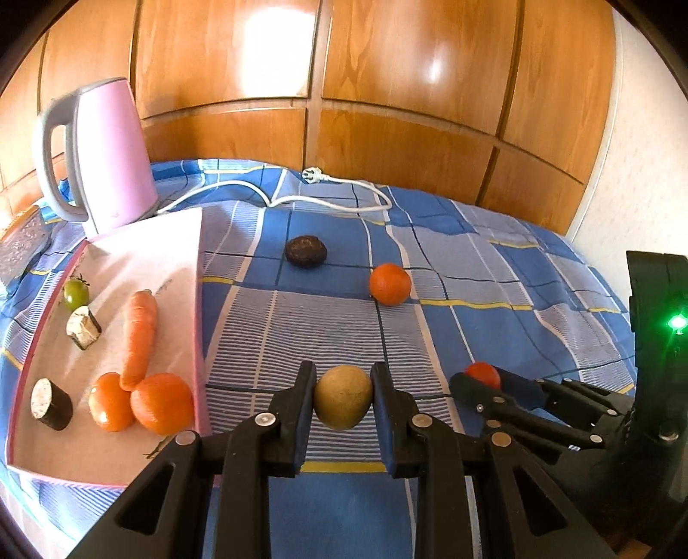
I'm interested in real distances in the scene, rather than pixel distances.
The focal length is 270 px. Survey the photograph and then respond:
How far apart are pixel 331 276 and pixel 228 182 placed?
286 millimetres

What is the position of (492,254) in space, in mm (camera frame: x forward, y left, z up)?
(338, -220, 67)

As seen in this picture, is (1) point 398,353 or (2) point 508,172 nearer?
(1) point 398,353

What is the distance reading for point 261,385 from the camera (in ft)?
0.533

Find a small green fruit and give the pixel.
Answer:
[76, 291]

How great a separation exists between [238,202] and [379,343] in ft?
0.840

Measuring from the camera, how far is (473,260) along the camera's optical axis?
1.058ft

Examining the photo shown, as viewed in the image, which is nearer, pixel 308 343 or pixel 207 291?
pixel 308 343

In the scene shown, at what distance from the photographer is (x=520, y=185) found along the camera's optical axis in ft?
1.559

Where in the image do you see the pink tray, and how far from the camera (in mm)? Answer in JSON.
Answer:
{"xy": [195, 327], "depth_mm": 150}

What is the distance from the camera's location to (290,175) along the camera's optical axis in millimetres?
420

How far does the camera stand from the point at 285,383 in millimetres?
167

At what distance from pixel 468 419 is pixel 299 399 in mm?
134

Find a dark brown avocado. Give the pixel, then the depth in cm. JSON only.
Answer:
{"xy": [305, 252], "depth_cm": 25.8}

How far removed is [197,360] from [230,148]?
0.435 metres

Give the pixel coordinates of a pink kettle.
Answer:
(105, 155)

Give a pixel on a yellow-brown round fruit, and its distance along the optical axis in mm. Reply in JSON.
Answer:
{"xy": [343, 397], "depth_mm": 99}

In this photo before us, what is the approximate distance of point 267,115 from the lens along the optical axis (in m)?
0.374

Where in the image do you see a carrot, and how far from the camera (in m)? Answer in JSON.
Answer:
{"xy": [140, 338], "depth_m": 0.143}

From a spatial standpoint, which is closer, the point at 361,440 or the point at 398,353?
the point at 361,440

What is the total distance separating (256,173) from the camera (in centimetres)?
41.9

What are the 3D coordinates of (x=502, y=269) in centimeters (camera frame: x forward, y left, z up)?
(31.6, -22.1, 4.2)

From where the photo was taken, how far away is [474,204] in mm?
518
